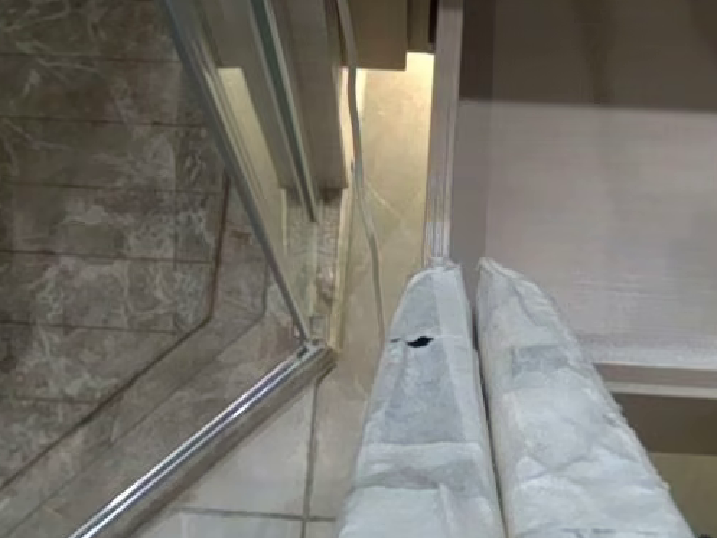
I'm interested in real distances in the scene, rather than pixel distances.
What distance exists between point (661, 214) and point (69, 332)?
0.535m

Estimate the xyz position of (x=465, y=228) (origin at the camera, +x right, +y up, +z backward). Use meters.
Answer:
(0.078, 0.029, -0.694)

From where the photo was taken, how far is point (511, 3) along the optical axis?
74.7 cm

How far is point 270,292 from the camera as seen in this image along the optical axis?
2.905 feet

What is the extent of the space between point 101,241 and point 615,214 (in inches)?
19.13

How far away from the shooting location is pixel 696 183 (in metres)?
0.708

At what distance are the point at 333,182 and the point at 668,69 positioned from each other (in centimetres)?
31.7

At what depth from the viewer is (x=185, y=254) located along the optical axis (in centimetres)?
90.8

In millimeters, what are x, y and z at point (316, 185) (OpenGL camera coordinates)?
(-41, 78, -895)

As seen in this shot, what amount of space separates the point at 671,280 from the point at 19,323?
58.0 centimetres

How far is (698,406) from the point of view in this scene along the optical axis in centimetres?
50.2

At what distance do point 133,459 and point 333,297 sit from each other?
23.4cm

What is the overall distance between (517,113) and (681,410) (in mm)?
296

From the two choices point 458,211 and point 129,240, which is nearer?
point 458,211

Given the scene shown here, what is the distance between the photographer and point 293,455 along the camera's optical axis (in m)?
0.859

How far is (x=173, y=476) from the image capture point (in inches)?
32.40

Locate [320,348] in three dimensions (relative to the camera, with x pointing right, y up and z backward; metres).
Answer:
(-0.036, -0.074, -0.862)

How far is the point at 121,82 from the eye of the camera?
96.8 cm

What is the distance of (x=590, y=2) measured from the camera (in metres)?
0.747

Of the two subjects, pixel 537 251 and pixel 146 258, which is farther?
pixel 146 258

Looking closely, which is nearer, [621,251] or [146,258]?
[621,251]
